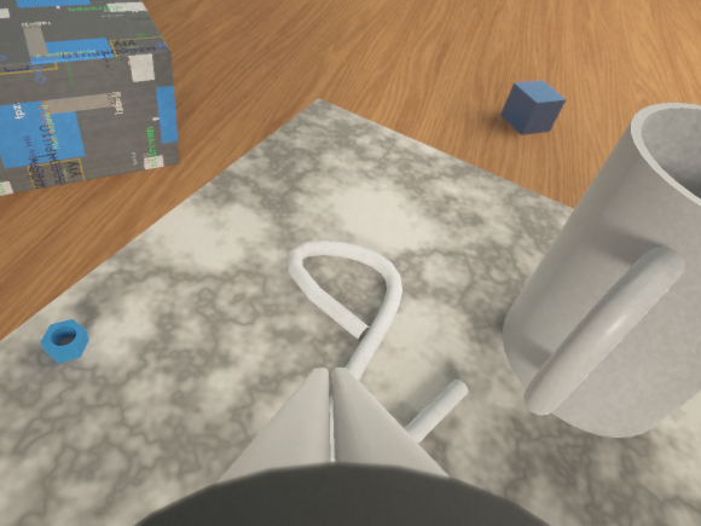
Q1. How far is the nut at (62, 333) from the end of the gripper fingers? A rough figure will do. Tell me briefly.
A1. The distance separating the nut at (62, 333) from the fingertips is 11cm.

Q2. How far is the box at (50, 80) from the end of the gripper fingers? A rough figure will do. Tell me briefly.
A2. The distance separating the box at (50, 80) from the fingertips is 17cm.

Q3. How far is the mug at (596, 259) from the end of the gripper fingers? A rough figure will do. Tell me briefly.
A3. The distance separating the mug at (596, 259) from the fingertips is 9cm.

Q4. How far is the block at (532, 107) from the end of the gripper fingers? A rough figure will do. Tell me briefly.
A4. The distance separating the block at (532, 107) from the fingertips is 26cm.

Q5. How far is the surface at (661, 414) from the end of the gripper fingers? A rough figure will do. Tell me briefly.
A5. The distance separating the surface at (661, 414) from the fingertips is 13cm.

